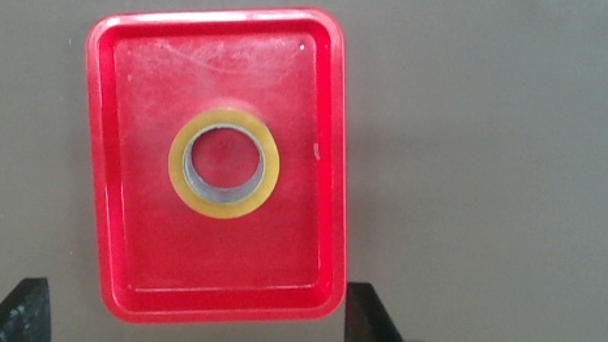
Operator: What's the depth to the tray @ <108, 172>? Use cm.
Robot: about 54.2 centimetres
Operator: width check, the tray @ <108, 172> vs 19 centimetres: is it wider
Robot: yes
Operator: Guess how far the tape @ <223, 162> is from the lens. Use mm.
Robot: about 559 millimetres
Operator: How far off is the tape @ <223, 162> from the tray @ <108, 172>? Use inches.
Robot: about 4.9 inches
